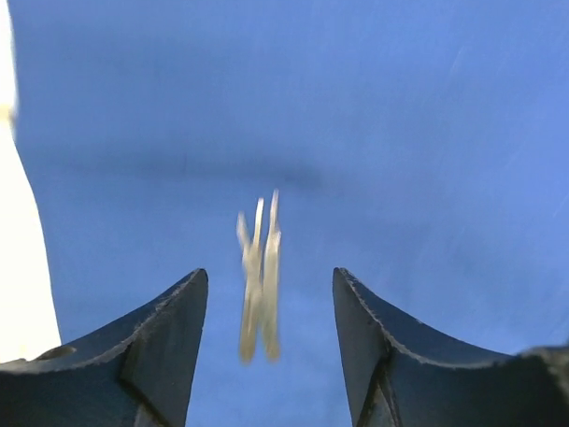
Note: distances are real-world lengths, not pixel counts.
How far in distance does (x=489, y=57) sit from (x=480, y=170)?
0.064m

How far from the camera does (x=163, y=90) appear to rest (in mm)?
208

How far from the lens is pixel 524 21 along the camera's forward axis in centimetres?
19.1

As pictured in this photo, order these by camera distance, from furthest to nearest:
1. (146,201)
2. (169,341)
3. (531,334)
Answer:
1. (531,334)
2. (146,201)
3. (169,341)

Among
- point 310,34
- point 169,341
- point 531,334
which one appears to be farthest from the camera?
point 531,334

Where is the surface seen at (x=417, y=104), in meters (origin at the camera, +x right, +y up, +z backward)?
(0.076, 0.063, -0.207)

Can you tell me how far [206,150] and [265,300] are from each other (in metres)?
0.114

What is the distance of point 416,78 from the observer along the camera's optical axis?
20.2 centimetres

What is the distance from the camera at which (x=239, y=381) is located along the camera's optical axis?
0.295 m

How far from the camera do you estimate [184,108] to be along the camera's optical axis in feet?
0.693

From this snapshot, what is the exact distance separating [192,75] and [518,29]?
0.180 meters

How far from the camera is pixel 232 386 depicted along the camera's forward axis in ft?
0.975

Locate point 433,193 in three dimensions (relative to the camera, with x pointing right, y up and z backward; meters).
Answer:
(0.093, 0.012, -0.226)

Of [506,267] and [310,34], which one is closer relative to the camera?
[310,34]

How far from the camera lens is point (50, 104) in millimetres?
212

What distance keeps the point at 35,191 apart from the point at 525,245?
322mm

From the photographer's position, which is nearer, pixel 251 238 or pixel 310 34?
pixel 310 34

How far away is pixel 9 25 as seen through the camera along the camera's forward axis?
201 millimetres

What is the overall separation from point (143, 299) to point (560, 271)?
0.964 feet

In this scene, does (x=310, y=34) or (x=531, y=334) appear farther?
(x=531, y=334)

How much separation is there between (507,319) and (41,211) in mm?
335

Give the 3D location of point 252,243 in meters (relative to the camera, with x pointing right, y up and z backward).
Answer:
(-0.021, -0.020, -0.244)

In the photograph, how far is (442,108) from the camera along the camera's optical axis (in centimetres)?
20.8
